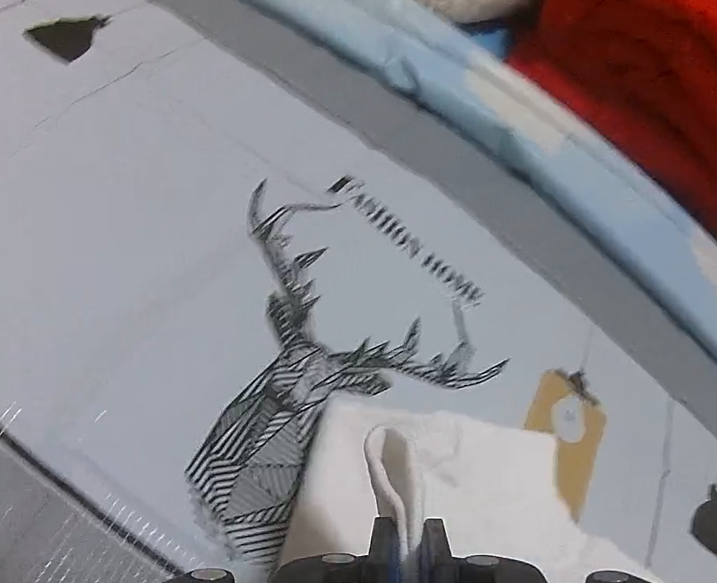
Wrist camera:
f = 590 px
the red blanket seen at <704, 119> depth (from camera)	55cm
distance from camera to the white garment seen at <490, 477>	29cm
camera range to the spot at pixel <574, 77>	61cm
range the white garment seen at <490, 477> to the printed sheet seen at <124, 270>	22cm
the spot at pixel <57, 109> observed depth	33cm
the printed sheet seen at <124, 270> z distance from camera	29cm
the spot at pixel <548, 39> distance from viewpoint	60cm
